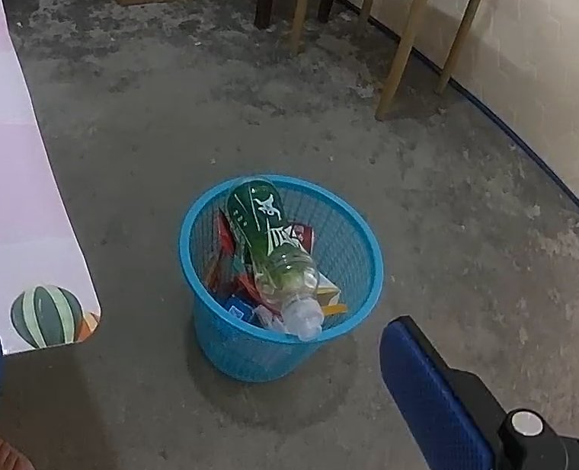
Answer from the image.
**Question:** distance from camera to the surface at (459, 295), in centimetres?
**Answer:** That's 86.5 cm.

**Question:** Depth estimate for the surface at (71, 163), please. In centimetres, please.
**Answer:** Close to 85.9 cm.

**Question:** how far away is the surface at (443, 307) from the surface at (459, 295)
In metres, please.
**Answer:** My estimate is 0.053 m.

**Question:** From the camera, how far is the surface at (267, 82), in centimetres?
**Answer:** Roughly 118.9 cm from the viewpoint.

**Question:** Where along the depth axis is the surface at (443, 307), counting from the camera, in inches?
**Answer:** Around 33.0 in.

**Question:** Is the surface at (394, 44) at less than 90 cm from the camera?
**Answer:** no

